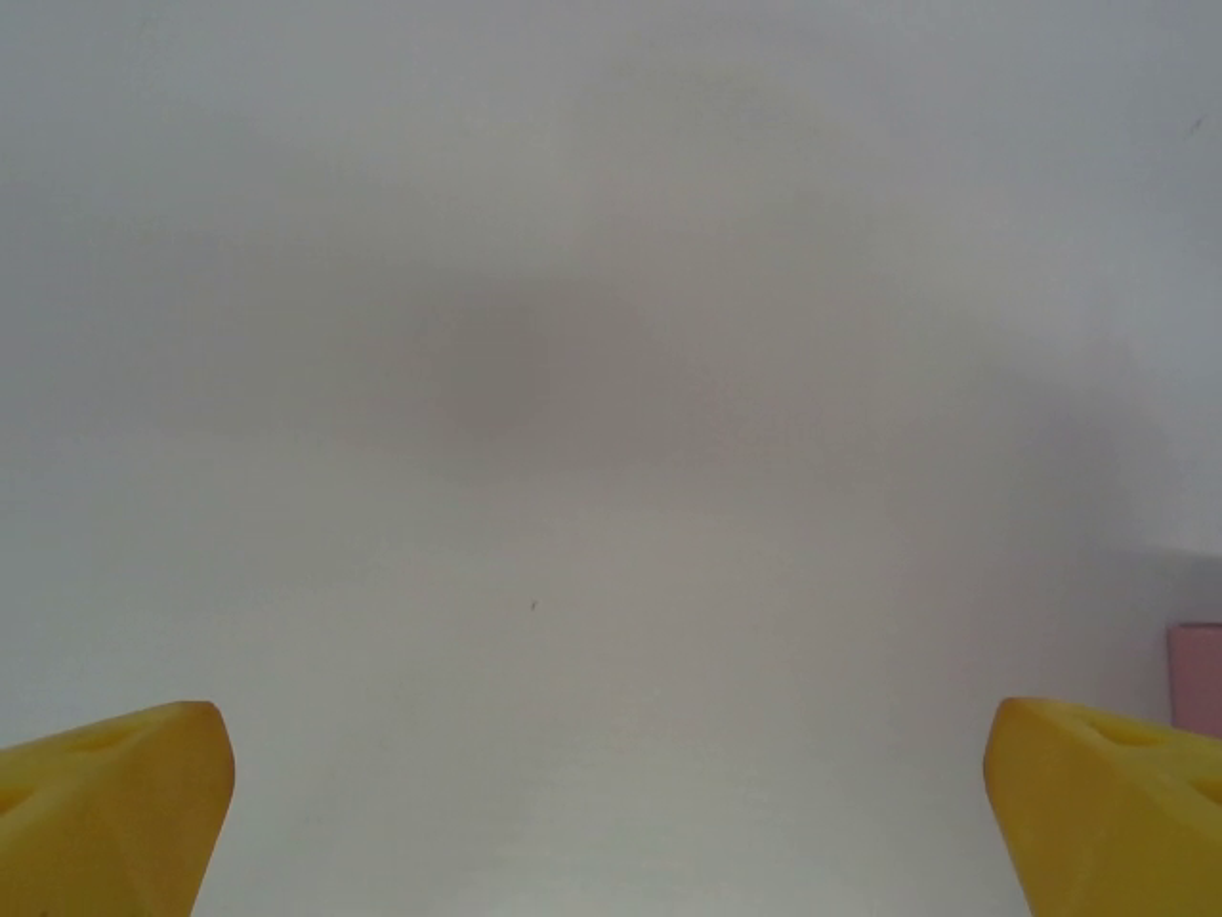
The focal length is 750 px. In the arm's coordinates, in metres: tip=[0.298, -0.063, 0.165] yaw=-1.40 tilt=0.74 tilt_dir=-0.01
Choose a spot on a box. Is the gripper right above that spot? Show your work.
Box: pixel (1198, 673)
Spot straight below the gripper: (541, 693)
Offset right in the image ≈ 0.223 m
Offset up in the image ≈ 0.005 m
Image right, in the arm's axes = (cos(yaw), sin(yaw)) = (cos(-1.40), sin(-1.40)) = (0.170, -0.985)
Image up, in the arm's axes = (-sin(yaw), cos(yaw)) = (0.985, 0.170)
Move = offset right × image right + offset up × image up = 0.223 × (0.170, -0.985) + 0.005 × (0.985, 0.170) = (0.043, -0.219) m
New position = tip + move = (0.298, -0.063) + (0.043, -0.219) = (0.341, -0.282) m
Distance to move = √(0.043² + (-0.219)²) = 0.223 m
Lined up (within 0.02 m)? 0.223 ≥ 0.02, so no
